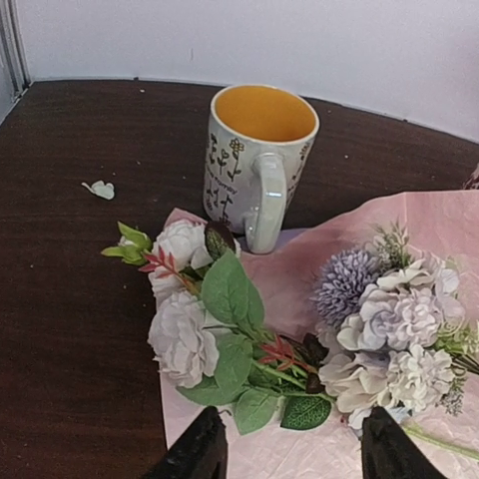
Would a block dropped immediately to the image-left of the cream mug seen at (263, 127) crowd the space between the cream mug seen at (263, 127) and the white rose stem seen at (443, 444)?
No.
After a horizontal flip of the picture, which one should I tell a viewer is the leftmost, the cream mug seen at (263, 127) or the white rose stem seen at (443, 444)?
The white rose stem.
